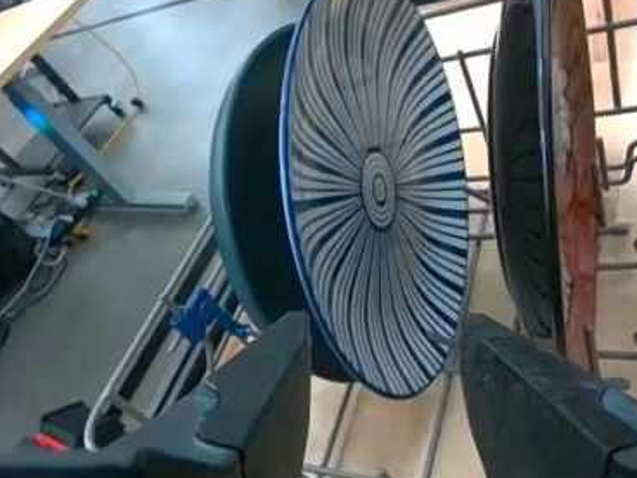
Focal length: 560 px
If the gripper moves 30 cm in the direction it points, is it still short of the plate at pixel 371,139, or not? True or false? False
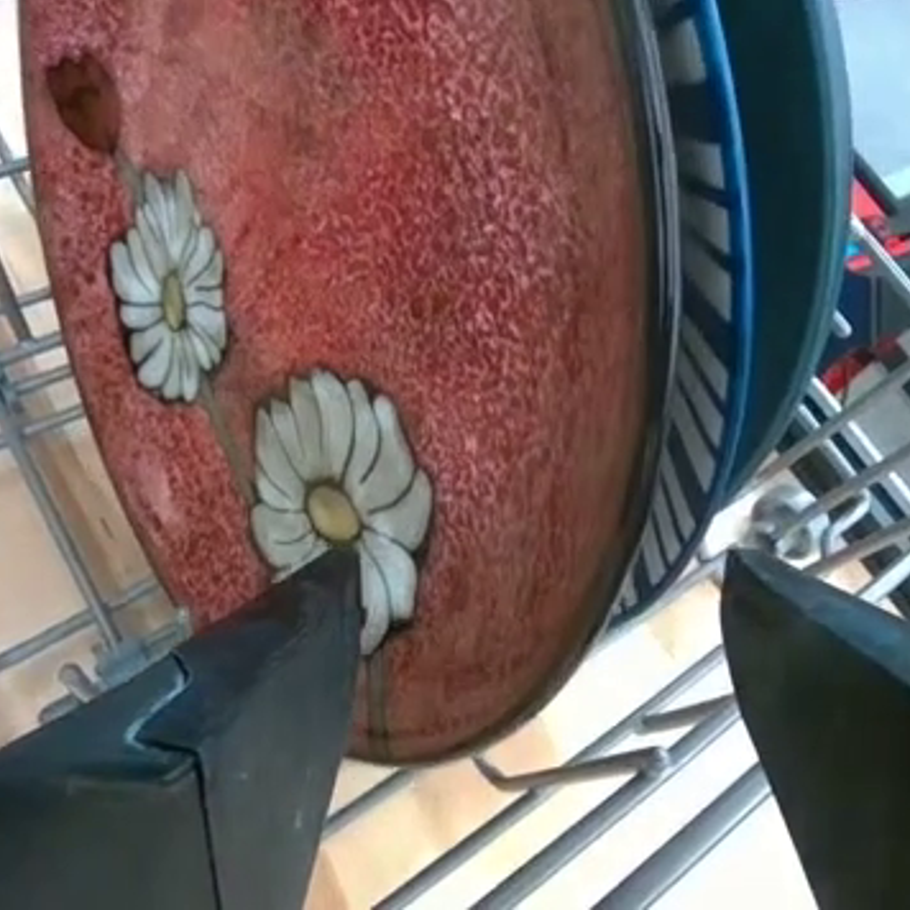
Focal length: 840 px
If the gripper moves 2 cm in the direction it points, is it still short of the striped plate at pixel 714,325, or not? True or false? False
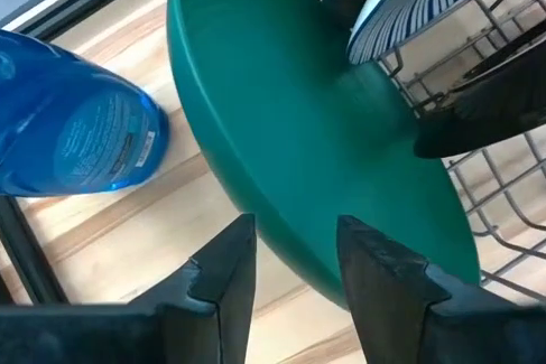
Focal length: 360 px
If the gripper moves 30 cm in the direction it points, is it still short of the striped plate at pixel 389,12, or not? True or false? False
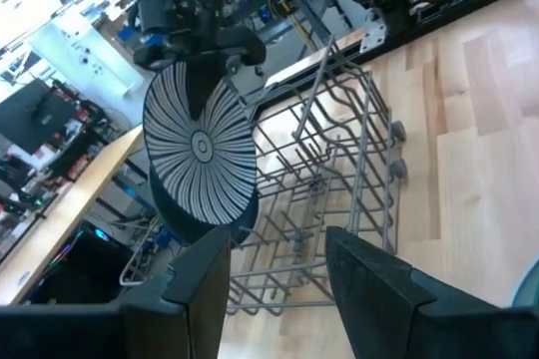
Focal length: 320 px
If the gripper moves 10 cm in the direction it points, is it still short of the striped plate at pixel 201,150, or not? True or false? True
